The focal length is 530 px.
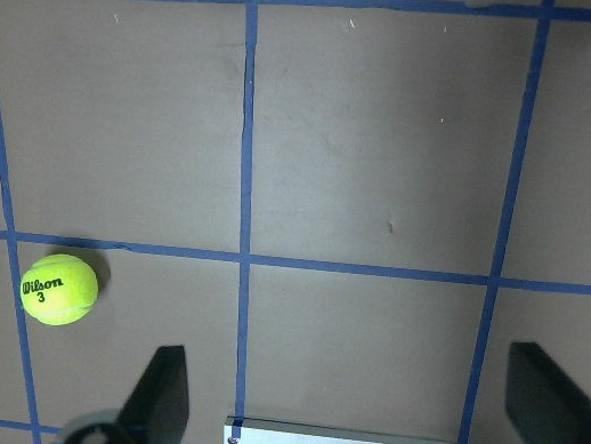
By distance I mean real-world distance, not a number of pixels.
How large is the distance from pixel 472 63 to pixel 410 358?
0.944 ft

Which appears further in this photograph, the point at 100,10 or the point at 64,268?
the point at 64,268

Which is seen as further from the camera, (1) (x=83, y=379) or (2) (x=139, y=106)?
(1) (x=83, y=379)

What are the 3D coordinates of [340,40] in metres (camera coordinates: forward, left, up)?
(0.447, -0.038, 0.152)

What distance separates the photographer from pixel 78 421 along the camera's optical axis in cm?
61.0

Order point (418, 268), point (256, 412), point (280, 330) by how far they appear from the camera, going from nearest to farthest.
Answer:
point (418, 268) < point (280, 330) < point (256, 412)

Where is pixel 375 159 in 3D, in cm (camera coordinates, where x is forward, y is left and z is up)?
(47.5, -7.2, 5.6)

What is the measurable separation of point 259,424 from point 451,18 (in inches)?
17.40

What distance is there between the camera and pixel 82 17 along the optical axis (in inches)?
18.33

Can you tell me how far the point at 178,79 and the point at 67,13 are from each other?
109mm

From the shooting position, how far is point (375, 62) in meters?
0.449

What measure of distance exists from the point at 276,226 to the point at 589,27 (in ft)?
1.022

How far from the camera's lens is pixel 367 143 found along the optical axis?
47.1cm

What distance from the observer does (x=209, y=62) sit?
0.465 m

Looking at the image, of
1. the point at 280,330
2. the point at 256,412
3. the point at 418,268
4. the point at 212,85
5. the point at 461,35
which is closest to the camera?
the point at 461,35

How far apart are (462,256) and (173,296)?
0.939 feet

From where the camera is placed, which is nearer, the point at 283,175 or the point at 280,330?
the point at 283,175

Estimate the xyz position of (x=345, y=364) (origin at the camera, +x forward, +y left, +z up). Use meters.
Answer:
(0.546, -0.051, -0.146)

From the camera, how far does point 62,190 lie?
52.0 centimetres

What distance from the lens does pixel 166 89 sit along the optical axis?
0.477 m

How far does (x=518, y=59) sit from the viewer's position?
0.435 m

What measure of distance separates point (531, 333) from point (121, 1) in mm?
481

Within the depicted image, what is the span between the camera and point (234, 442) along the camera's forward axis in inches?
22.80
